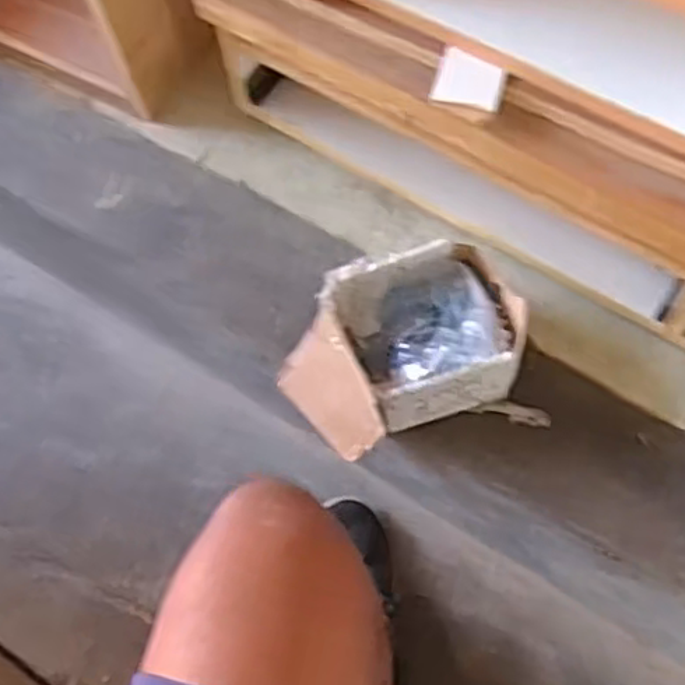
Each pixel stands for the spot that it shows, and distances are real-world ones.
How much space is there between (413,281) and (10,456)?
58.7 centimetres

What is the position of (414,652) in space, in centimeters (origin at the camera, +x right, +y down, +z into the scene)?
(7.6, 32.8, 92.2)

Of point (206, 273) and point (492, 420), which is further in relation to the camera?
point (206, 273)

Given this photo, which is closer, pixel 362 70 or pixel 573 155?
pixel 573 155

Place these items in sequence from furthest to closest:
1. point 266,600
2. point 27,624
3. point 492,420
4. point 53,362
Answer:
point 53,362 > point 27,624 > point 492,420 > point 266,600

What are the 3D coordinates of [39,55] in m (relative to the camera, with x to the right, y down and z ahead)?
(-0.362, -0.343, 1.037)

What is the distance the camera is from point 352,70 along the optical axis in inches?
30.14

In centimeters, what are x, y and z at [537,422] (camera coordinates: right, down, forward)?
(18.0, 7.4, 80.1)

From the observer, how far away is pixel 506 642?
3.061ft

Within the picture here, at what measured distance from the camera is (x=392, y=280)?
80.3 centimetres

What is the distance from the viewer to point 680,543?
0.76 m

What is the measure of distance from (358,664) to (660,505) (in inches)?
16.22

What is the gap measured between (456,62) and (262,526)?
16.39 inches

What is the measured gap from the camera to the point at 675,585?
75.4 centimetres

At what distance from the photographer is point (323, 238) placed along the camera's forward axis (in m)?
0.93

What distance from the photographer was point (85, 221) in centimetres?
101.7

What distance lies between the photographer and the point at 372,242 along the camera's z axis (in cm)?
93.9

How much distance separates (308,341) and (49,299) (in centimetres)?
45.9

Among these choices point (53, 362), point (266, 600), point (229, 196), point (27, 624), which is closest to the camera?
point (266, 600)

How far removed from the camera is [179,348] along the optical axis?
1.03 m

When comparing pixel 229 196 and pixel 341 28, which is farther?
pixel 229 196

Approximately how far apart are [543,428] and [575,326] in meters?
0.11

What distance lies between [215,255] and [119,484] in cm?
33.3
